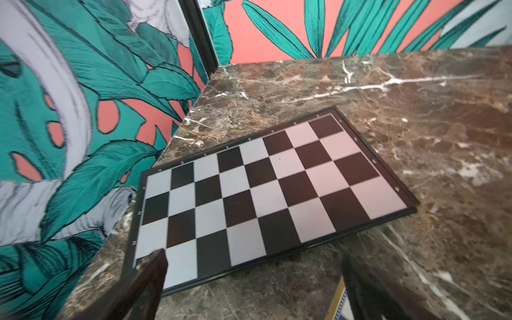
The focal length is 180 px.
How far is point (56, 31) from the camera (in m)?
0.203
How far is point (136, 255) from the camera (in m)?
0.181
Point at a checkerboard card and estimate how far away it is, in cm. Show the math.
Location: (278, 191)
Endpoints: (129, 241), (379, 157)
Size in pixels = sqrt((379 - 129)^2 + (241 - 157)^2) = 264 px
Actual size ≈ 27.5 cm
Distance from the camera = focal length * actual size / size in pixels = 180 * 27.5 / 264 = 18.8 cm
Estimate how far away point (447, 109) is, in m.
0.237
